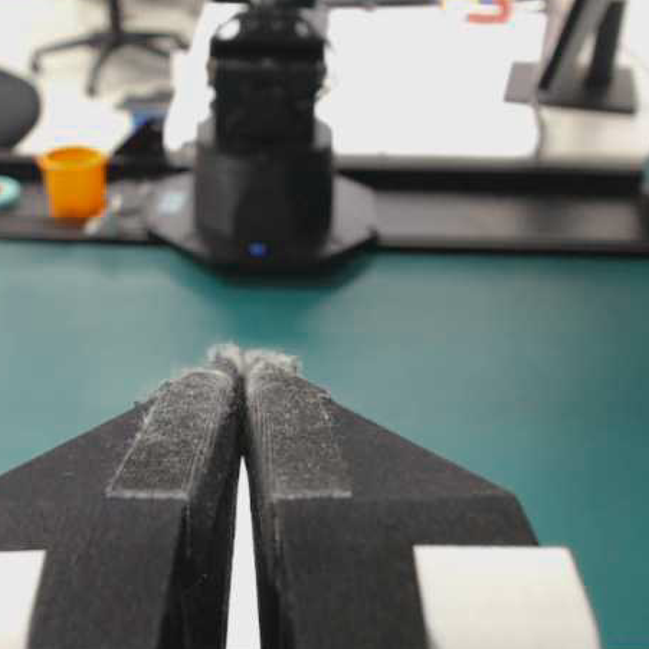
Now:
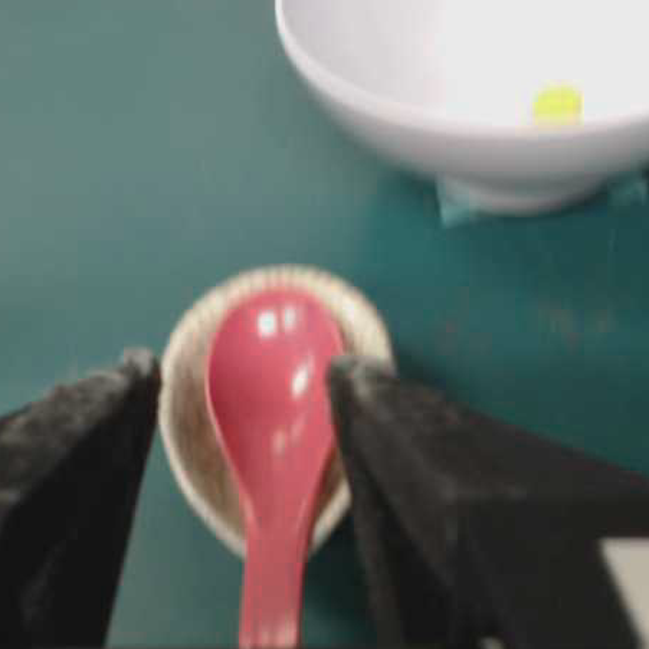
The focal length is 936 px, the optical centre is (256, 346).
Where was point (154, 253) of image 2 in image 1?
out of view
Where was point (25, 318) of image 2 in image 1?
out of view
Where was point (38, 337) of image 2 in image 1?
out of view
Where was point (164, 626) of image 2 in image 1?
out of view
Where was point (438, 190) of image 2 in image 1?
out of view
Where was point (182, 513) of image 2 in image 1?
out of view
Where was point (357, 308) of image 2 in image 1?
out of view
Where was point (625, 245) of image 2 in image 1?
out of view
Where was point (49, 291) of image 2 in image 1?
out of view
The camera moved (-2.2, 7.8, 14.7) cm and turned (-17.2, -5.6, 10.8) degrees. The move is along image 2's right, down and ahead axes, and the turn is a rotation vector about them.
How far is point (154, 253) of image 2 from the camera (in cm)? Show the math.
Same point in image 1: out of view, so can't triangulate
Depth by eye: about 32.4 cm
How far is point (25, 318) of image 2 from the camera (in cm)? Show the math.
Same point in image 1: out of view, so can't triangulate
Depth by eye: about 31.2 cm
